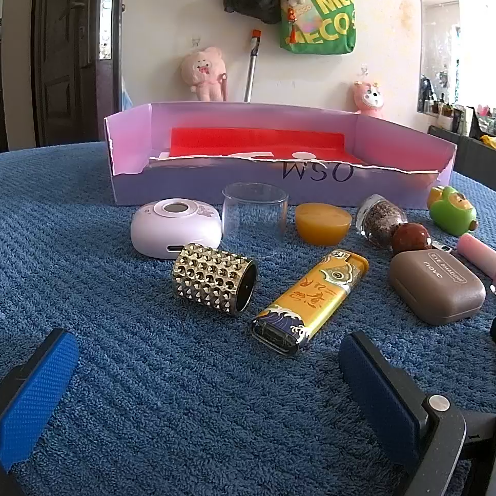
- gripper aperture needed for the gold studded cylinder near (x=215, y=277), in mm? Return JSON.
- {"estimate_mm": 24}
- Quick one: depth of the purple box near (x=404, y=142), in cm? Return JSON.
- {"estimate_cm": 30.9}
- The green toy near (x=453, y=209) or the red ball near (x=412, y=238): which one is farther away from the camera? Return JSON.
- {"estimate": "green toy"}
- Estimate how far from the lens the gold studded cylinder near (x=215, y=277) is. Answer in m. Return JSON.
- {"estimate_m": 0.125}
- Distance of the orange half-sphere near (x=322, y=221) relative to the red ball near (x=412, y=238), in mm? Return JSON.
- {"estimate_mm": 58}
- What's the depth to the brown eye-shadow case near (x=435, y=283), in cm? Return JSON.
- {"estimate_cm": 11.9}
